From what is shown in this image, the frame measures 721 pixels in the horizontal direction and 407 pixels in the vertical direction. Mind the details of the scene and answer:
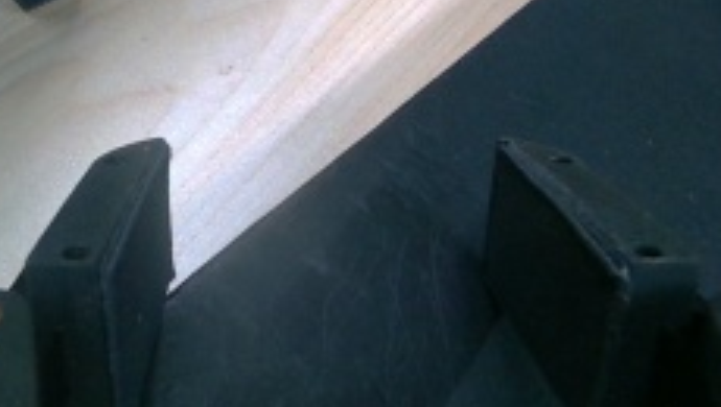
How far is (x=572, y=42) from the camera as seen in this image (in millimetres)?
150

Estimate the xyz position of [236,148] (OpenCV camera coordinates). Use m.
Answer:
(-0.029, -0.013, 0.155)

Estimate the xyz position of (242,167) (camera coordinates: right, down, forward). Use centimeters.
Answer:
(-2.7, -0.8, 15.4)

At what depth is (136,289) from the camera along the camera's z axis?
0.252 ft

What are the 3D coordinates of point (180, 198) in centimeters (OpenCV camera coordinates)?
(-4.0, -0.1, 14.6)

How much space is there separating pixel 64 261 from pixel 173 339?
0.026 meters

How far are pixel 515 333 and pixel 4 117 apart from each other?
0.115 metres

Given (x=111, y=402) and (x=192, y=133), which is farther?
(x=192, y=133)

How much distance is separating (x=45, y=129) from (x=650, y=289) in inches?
4.88

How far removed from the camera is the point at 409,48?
0.600ft

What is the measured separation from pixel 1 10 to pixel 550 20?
12.9cm

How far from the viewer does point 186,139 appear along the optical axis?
0.500 ft

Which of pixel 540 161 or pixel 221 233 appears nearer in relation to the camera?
pixel 540 161

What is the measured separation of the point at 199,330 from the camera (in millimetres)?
90

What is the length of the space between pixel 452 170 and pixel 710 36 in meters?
0.084

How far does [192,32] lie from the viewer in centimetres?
16.6

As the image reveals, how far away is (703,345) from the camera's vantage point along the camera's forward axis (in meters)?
0.072

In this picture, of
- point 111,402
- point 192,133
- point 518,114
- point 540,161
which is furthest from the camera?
point 192,133

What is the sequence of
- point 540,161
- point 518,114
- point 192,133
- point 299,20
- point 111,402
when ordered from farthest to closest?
point 299,20 → point 192,133 → point 518,114 → point 540,161 → point 111,402

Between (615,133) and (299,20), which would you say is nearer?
(615,133)

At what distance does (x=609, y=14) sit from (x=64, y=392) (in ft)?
0.461

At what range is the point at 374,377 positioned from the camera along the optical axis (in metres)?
0.094

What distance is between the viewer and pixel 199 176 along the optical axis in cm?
15.0
